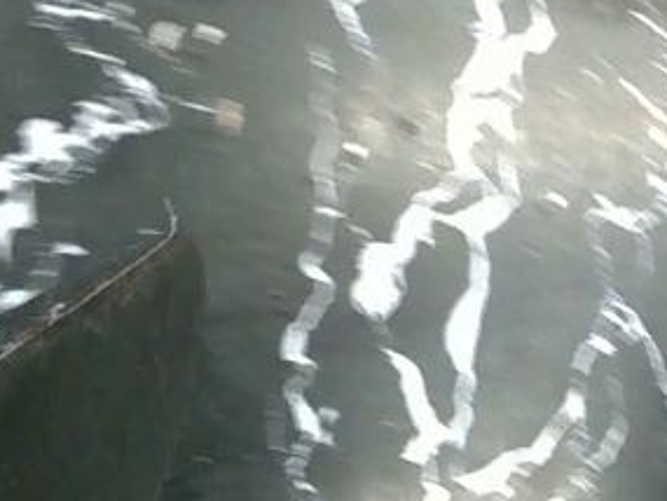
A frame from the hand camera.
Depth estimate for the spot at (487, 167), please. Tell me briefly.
About 29.7 cm from the camera.
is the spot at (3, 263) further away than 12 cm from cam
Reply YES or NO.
YES
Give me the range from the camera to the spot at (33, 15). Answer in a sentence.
That's 29.6 cm.
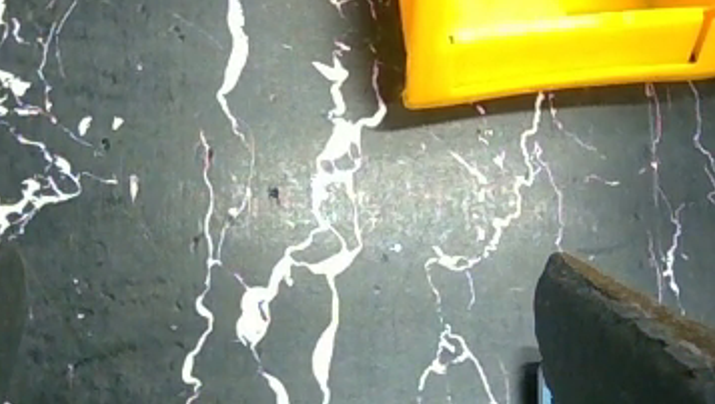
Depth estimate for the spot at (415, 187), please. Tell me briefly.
About 32.6 cm from the camera.
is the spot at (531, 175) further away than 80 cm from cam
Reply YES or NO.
NO
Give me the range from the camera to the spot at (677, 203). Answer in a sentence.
That's 34.2 cm.
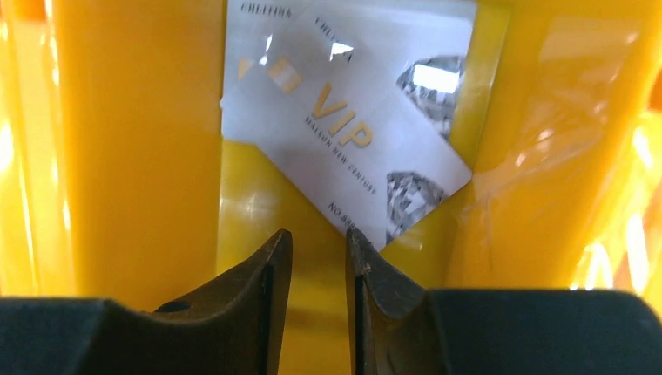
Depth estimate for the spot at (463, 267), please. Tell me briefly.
About 14.1 cm from the camera.
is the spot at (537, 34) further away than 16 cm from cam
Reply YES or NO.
NO
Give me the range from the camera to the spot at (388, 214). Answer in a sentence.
That's 15.1 cm.
